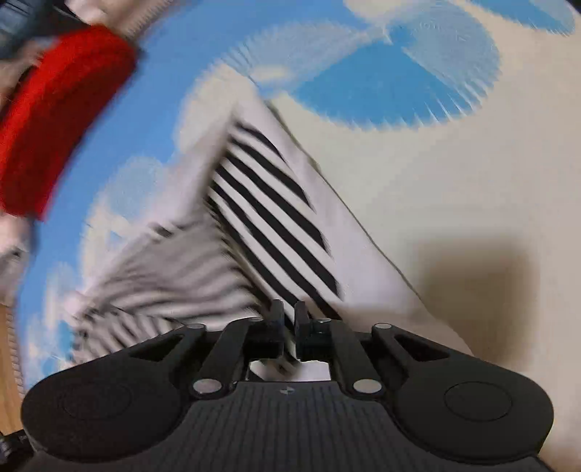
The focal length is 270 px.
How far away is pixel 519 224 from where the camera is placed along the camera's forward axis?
0.486 feet

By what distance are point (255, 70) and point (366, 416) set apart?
36.4cm

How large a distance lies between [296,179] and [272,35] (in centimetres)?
26.6

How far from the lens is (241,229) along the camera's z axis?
0.223m

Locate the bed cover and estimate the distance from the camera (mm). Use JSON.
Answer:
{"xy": [399, 86], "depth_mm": 211}

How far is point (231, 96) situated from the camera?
0.301 metres

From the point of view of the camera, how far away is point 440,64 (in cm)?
19.6

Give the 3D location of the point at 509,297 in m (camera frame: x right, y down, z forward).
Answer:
(0.157, 0.037, 0.143)

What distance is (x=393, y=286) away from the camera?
0.179m

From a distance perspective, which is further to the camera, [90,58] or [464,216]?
[90,58]

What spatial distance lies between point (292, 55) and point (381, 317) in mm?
307

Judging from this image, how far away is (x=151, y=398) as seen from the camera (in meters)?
0.049

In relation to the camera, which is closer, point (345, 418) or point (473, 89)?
point (345, 418)

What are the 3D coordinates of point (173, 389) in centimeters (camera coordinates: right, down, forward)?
(-2.7, 3.4, 5.3)

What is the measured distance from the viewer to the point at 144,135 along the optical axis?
14.70 inches

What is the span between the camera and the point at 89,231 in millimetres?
395

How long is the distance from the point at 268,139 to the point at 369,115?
9.3 cm

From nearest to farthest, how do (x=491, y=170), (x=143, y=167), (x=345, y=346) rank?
(x=345, y=346), (x=491, y=170), (x=143, y=167)

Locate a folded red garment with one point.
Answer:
[54, 123]
